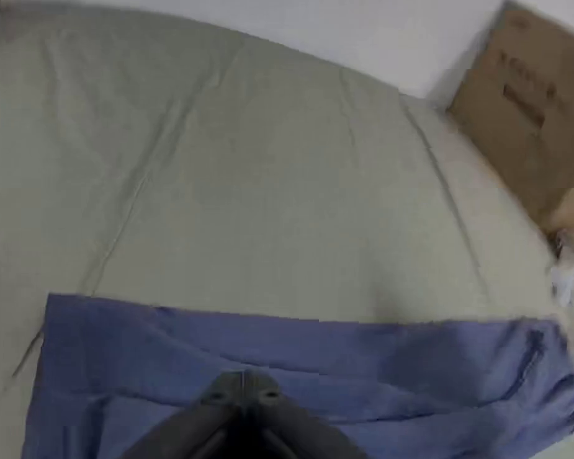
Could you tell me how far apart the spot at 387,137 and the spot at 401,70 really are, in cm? About 54.6 cm.
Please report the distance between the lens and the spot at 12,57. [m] Maybe 0.404 m.
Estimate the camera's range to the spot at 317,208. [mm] Maybe 424 mm.
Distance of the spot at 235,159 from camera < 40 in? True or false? True.
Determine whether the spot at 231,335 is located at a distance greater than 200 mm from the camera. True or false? True.
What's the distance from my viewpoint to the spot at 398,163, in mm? 630 mm.
